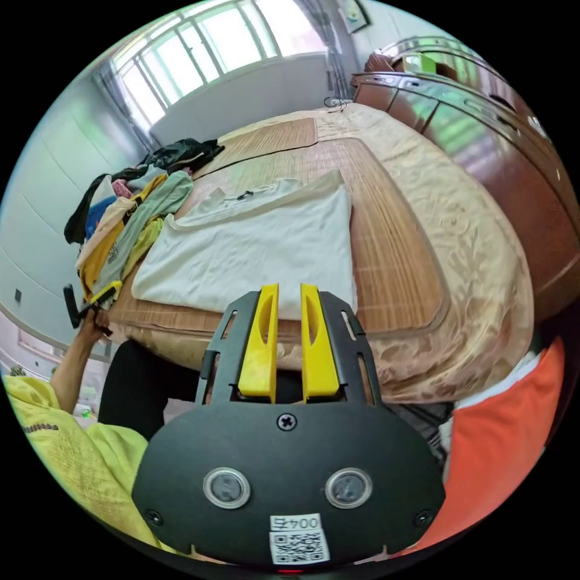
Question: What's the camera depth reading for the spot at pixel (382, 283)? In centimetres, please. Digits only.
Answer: 23.6

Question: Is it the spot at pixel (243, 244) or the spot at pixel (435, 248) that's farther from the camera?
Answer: spot at pixel (243, 244)

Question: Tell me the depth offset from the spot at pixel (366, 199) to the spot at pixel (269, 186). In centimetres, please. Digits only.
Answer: 10.8

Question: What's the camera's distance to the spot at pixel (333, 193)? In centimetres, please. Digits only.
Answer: 33.1

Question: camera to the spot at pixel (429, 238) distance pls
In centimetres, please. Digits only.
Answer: 23.5

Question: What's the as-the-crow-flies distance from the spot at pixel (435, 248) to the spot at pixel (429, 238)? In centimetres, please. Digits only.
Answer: 2.5

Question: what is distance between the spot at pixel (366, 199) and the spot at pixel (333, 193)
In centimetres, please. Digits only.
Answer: 7.7

